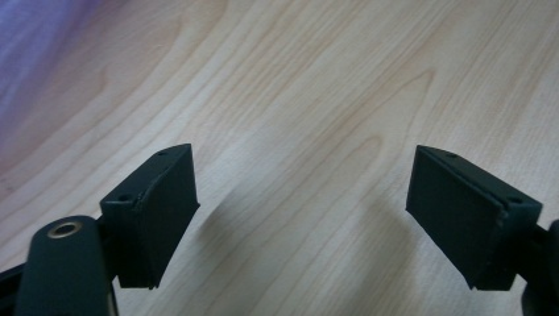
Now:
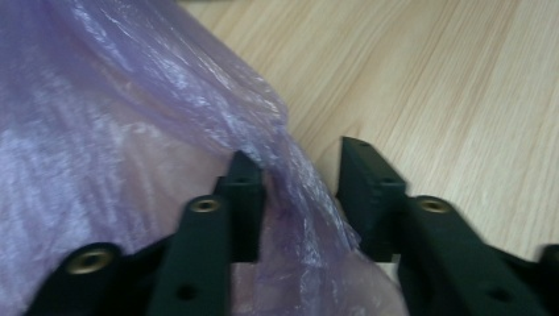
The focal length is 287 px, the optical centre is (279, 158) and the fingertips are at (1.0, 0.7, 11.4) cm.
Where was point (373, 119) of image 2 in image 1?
[443, 68]
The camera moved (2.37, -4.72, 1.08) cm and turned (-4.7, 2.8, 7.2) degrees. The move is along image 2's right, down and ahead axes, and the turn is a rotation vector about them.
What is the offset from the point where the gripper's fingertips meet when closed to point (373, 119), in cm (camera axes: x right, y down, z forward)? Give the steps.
Same point in image 1: (443, 68)
Lens distortion: small
With the camera's turn undone = (443, 68) rotated by (4.7, -2.8, -7.2) degrees = (416, 25)
Shift in y = 25 - 119 = -94 px
Pixels from centre = 25 - 158 = -133 px
Depth = (focal length * move down - pixels from centre * move ahead) / shift = (287 * (-4.72) - (-133) * 1.08) / (-94) = (-1354.64 - (-143.64)) / (-94) = -1211 / (-94) = 12.9 cm
Right of the camera = (x - centre x) * depth / focal length = (373 - 279) * 12.9 / 287 = 4.2 cm
Down from the camera = (y - centre y) * depth / focal length = (119 - 158) * 12.9 / 287 = -1.8 cm
Offset = (right, down, depth) - fingertips = (4.2, -1.8, 12.9) - (1.0, 0.7, 11.4) = (3.2, -2.5, 1.5) cm
Would the fingertips close on that exact spot? no
